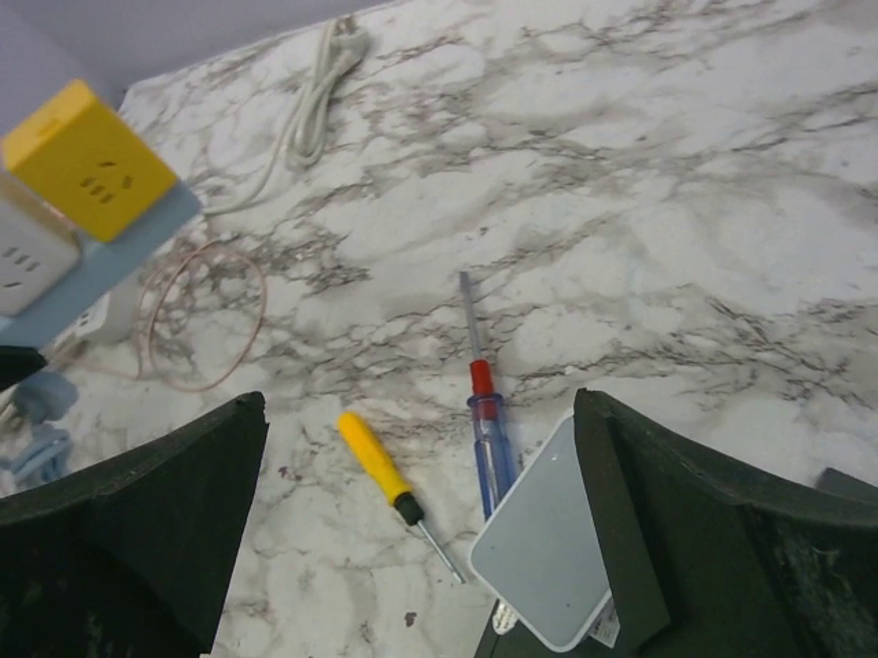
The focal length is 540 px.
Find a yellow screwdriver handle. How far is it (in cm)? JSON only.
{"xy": [361, 439], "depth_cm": 38.1}
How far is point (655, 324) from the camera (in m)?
0.334
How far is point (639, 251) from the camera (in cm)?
35.5
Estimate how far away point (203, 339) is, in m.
0.522
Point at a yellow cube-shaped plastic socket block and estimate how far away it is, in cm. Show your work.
Pixel: (72, 151)
Edge pixels: (49, 201), (124, 125)
Span in the image = sqrt((124 - 49)**2 + (201 - 125)**2) = 107 px
True span ~ 5.4 cm
Distance from the camera = focal length * true span / span in the image = 540 * 5.4 / 107 = 27.3 cm
